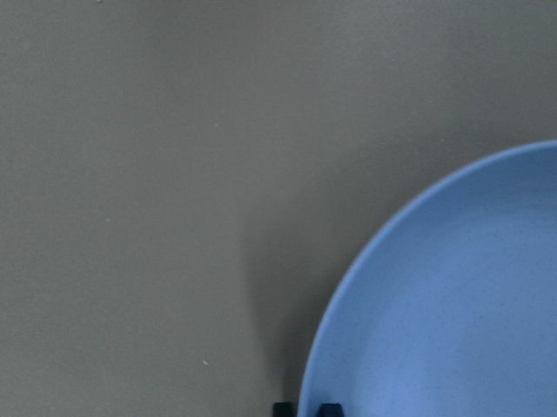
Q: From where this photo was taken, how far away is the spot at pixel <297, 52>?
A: 16.3 centimetres, roughly.
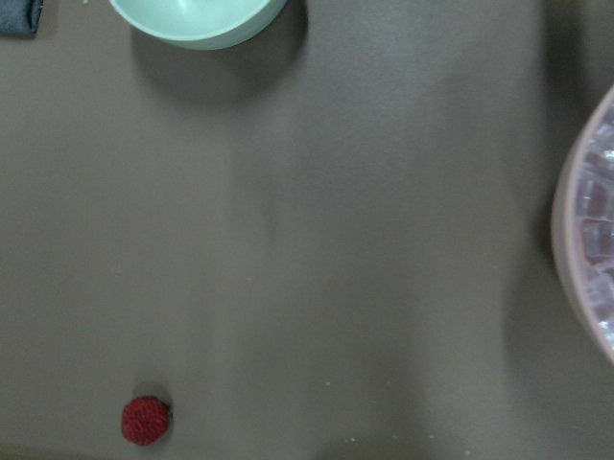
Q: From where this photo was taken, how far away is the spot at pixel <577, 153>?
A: 19.5 centimetres, roughly.
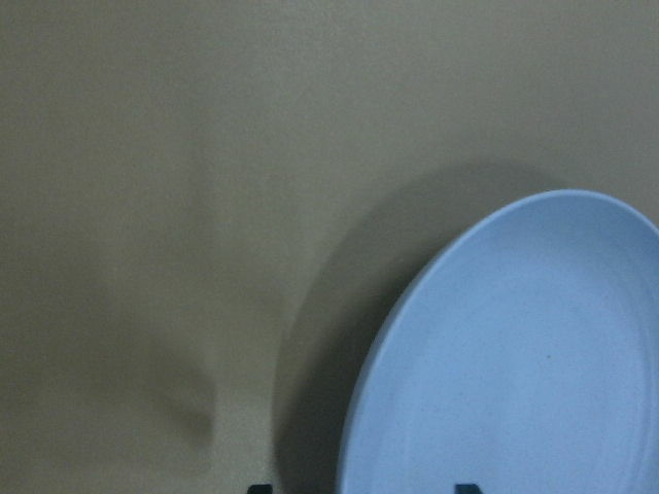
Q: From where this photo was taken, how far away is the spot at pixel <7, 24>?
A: 13.5 centimetres, roughly.
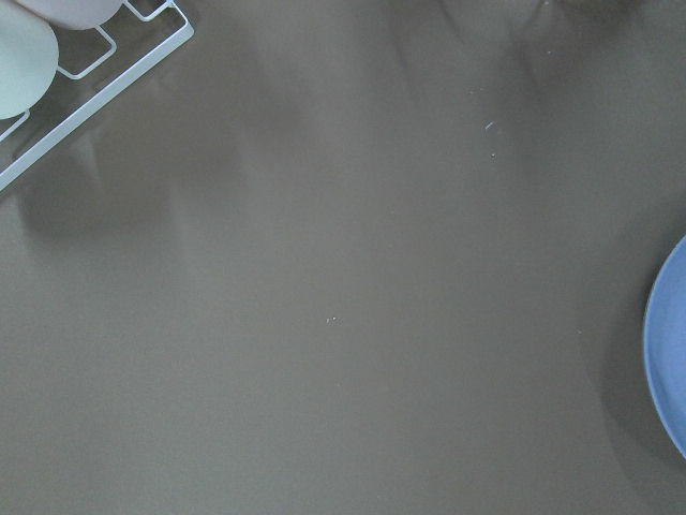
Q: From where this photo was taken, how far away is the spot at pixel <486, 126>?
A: 37.8 centimetres, roughly.
